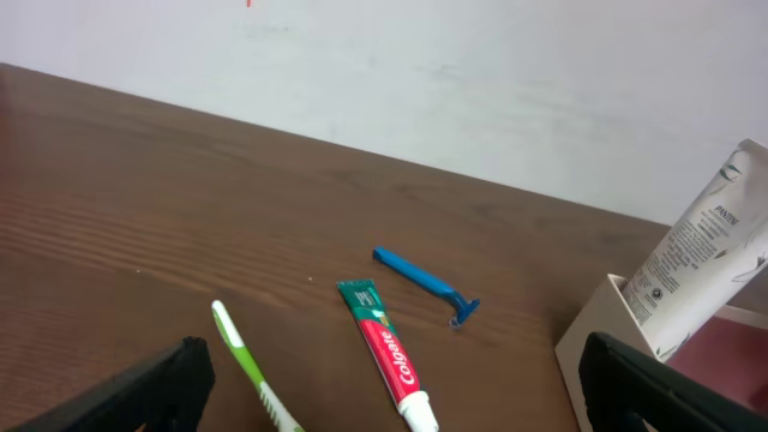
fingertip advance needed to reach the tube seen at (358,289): 20.2 cm
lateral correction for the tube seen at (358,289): left
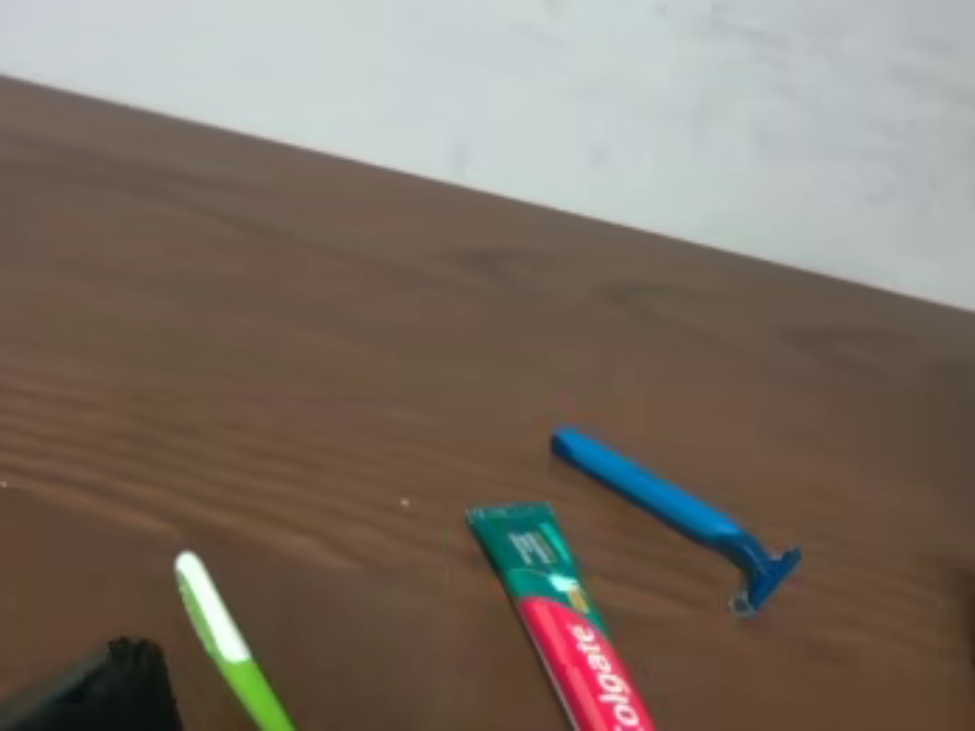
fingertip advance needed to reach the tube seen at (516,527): 20.2 cm
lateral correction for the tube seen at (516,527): left
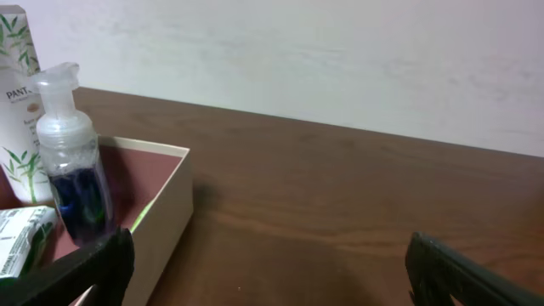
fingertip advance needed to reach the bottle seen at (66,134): 14.6 cm
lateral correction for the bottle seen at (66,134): left
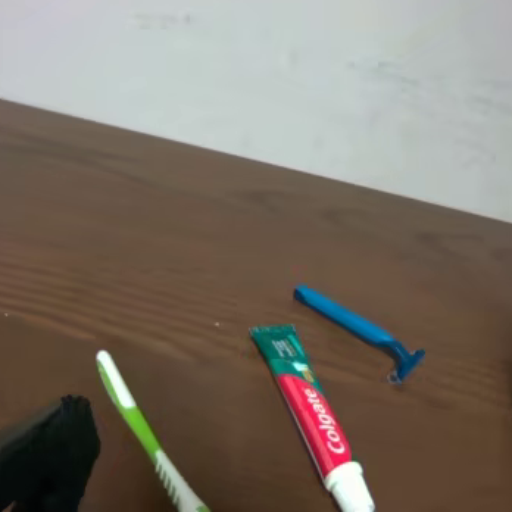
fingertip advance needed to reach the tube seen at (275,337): 20.2 cm
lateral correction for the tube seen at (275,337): left
